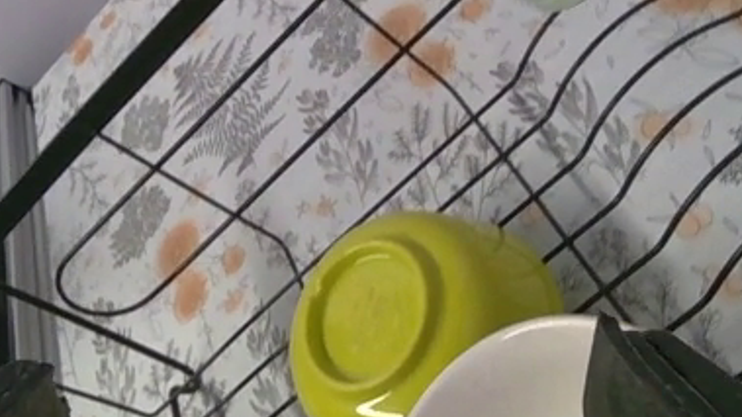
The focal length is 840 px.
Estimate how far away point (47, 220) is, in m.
0.681
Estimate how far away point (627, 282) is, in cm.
32.8
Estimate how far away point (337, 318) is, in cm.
32.2
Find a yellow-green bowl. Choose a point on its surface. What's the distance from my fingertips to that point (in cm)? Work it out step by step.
Where the fingertips would meet: at (322, 408), depth: about 9.5 cm
Yellow-green bowl: at (425, 278), depth: about 29.9 cm
Forward = object depth - fingertip depth = 29.9 - 9.5 = 20.4 cm
Right of the fingertips: about 4.1 cm
Down from the fingertips: about 2.6 cm
Total distance = sqrt(forward^2 + right^2 + down^2) = sqrt(20.4^2 + 4.1^2 + 2.6^2) = 21.0 cm
